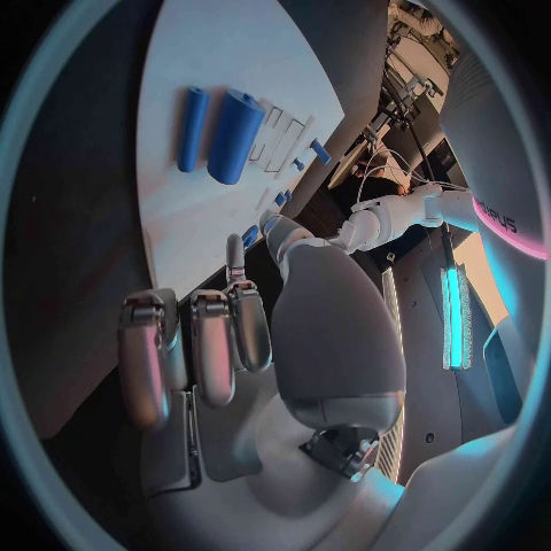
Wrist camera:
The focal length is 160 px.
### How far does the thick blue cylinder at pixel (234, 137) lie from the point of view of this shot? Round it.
9cm.

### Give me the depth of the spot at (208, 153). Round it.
12cm.

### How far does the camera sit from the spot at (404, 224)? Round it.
33cm.

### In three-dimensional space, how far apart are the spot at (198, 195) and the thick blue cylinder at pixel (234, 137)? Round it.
7cm.

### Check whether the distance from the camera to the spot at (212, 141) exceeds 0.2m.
Nope.

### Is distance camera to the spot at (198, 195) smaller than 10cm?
Nope.

